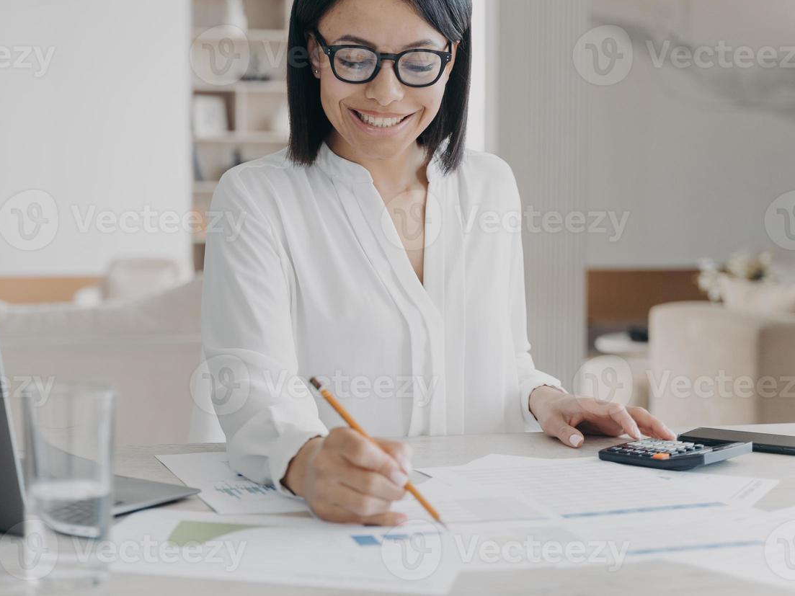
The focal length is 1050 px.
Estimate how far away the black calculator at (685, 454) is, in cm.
124.2
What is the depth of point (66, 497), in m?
0.826
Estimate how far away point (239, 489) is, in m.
1.152
